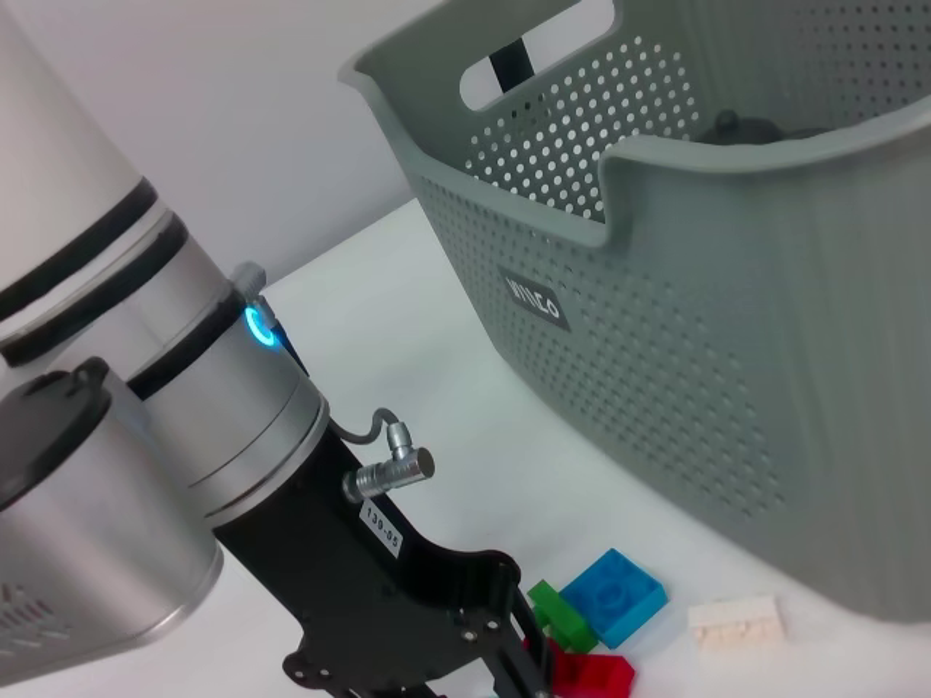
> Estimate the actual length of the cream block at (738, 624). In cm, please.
close to 3.2cm
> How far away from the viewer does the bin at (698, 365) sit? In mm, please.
Around 282mm.
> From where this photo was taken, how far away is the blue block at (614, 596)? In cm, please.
That's 35.2cm.
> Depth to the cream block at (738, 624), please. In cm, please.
Around 32.1cm.
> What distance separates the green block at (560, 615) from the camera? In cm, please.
About 35.1cm.
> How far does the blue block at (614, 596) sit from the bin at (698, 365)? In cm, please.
Roughly 11.8cm in a straight line.
